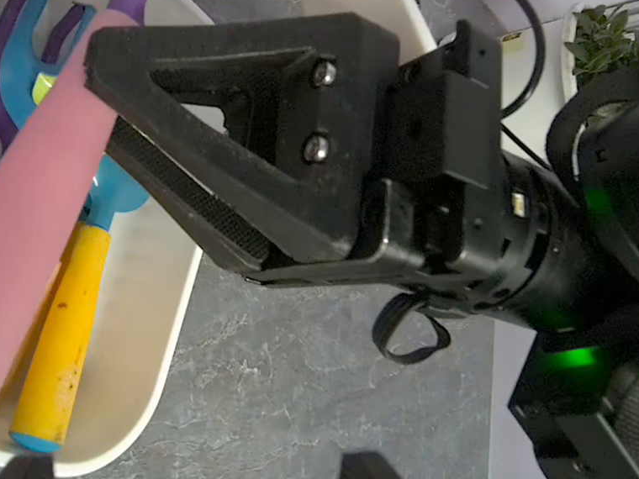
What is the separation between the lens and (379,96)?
152 mm

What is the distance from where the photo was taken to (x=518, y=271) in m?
0.190

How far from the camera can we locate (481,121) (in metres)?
0.147

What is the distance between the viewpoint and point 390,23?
0.170 metres

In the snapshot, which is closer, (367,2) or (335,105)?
(335,105)

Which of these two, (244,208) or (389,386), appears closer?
(244,208)

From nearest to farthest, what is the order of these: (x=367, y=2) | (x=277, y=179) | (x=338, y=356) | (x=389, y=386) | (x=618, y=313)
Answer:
1. (x=277, y=179)
2. (x=367, y=2)
3. (x=618, y=313)
4. (x=338, y=356)
5. (x=389, y=386)

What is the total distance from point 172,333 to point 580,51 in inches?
19.94

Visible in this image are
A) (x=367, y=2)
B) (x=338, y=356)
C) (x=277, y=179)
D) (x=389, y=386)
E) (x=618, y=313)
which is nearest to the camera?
(x=277, y=179)

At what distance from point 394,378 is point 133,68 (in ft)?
1.717

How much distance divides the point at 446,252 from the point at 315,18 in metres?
0.064

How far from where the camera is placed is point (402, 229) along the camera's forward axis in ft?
0.468

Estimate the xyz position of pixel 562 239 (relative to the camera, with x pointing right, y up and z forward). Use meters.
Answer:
(0.072, 0.002, 0.199)

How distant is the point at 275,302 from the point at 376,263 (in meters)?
0.333

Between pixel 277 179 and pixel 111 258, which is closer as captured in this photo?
pixel 277 179

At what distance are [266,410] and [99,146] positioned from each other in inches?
13.82

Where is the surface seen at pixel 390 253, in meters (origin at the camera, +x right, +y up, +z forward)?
(0.015, -0.002, 0.141)

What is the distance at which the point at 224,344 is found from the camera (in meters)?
0.425

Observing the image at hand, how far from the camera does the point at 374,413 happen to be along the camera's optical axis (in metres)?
0.580

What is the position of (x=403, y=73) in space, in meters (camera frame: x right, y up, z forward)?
(0.022, 0.043, 0.159)

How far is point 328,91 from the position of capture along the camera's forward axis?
144 millimetres

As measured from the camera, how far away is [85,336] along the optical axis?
269 mm

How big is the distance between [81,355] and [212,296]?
0.155m
